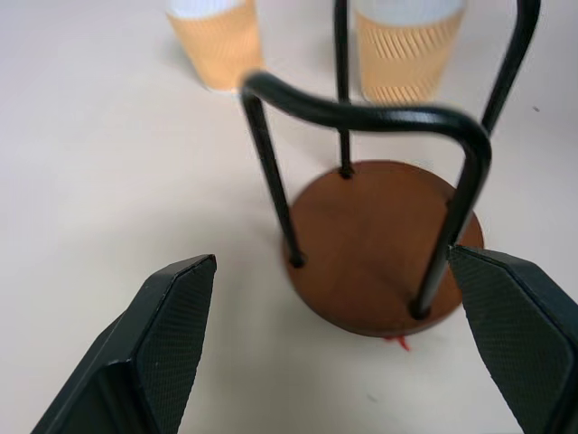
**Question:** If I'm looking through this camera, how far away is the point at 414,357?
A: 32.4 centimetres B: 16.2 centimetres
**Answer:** B: 16.2 centimetres

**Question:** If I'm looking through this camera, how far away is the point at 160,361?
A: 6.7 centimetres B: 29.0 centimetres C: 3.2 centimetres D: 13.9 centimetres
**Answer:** A: 6.7 centimetres

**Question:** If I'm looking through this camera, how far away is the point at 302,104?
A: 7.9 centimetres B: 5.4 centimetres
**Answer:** A: 7.9 centimetres

